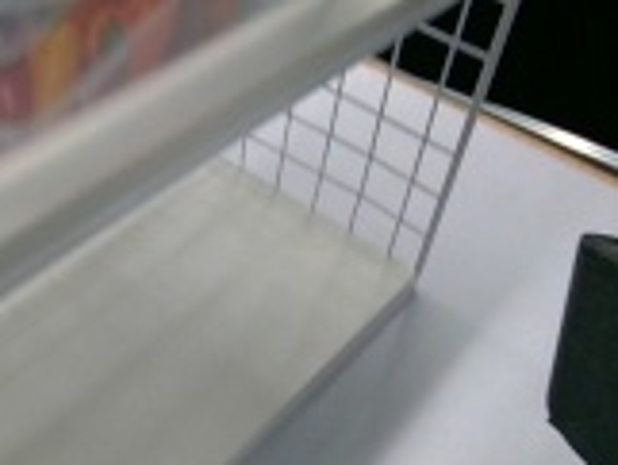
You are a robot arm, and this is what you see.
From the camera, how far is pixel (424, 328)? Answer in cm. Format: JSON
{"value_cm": 44.6}
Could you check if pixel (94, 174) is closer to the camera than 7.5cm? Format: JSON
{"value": false}
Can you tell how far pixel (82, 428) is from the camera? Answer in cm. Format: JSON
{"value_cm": 34.6}
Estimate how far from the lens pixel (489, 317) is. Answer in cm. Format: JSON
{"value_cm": 46.0}
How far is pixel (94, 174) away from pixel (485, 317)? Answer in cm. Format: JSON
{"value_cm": 31.7}
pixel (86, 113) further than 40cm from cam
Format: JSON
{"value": false}
